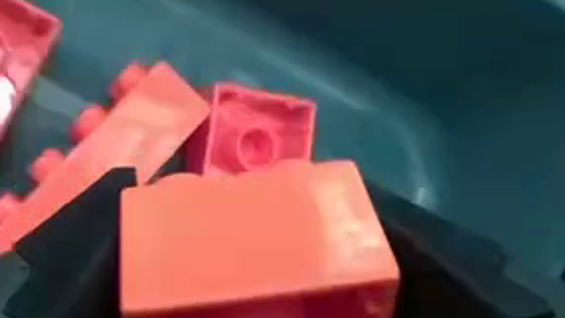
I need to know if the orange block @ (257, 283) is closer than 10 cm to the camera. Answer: Yes.
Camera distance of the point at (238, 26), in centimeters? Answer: Approximately 22.2 cm.
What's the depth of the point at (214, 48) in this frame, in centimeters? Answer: Approximately 21.8 cm.
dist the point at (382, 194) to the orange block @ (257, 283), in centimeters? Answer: Approximately 2.9 cm.
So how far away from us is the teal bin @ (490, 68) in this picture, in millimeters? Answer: Approximately 222 mm.
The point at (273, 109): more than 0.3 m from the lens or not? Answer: No.
